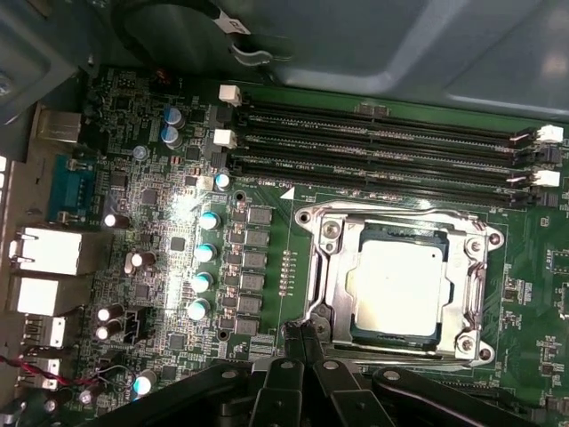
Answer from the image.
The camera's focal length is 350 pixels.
Query: I want to know how far the cpu at pixel (x=396, y=285) is from the camera. Give it in centimeters. No need to be exact. Tell me briefly.
Result: Depth: 16 cm.
Query: Estimate the real-world distance between the point at (x=70, y=195) and the cpu at pixel (x=396, y=285). Give it in centimeters. No need to be exact. Tell me briefly.
Result: Just about 16 cm.
Query: Camera distance of the point at (x=186, y=172) (centimeters)? No need to be exact. Tell me briefly.
Result: Approximately 17 cm.
Query: How far is the green motherboard at pixel (x=143, y=205) from me, looking through this camera (centimeters)? No need to be exact. Answer in a sentence.
Result: It's roughly 17 cm from the lens.
